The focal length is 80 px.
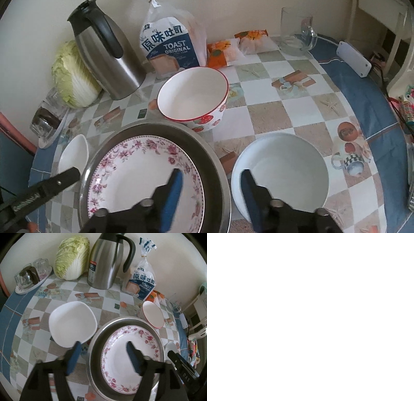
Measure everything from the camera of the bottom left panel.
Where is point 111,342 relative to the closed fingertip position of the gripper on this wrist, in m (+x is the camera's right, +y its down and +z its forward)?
(0.021, 0.015, 0.053)

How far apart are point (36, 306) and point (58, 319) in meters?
0.150

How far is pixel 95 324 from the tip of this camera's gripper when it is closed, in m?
0.059

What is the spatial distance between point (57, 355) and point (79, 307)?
147mm

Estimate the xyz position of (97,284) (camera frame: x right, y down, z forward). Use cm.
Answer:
(-2.2, -15.7, 30.4)

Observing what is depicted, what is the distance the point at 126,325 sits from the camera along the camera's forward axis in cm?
20.0

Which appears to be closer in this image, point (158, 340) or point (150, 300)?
point (158, 340)

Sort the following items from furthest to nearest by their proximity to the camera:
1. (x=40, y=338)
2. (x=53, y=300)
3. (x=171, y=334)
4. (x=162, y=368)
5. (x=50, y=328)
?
(x=171, y=334) > (x=53, y=300) > (x=40, y=338) > (x=50, y=328) > (x=162, y=368)

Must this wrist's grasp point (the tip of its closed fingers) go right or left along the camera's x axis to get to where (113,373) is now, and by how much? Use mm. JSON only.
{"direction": "right", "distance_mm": 26}

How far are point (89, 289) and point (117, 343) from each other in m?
0.245

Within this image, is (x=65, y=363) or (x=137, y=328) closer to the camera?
(x=65, y=363)

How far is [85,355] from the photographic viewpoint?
20.0 cm

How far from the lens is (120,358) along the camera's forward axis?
188 mm

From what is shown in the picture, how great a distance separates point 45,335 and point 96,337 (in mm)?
168

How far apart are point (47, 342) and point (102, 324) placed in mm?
185

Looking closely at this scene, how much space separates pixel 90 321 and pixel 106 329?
1.73 inches

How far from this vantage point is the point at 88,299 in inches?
11.21

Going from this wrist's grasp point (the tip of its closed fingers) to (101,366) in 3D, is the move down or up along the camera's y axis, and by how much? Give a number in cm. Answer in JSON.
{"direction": "down", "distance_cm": 5.3}

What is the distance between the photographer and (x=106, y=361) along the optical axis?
0.162 meters

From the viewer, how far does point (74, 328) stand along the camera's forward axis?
0.225 metres

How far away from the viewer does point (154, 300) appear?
337 millimetres

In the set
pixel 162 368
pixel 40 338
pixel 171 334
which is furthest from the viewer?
pixel 171 334

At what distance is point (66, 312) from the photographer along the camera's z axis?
0.662 feet

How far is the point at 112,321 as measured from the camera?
19.2 centimetres

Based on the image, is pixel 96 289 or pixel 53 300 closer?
pixel 53 300

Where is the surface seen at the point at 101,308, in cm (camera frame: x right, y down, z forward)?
(-0.7, -4.5, 27.7)

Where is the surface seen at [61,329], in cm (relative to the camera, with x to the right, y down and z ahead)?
(-12.6, 2.3, 21.4)
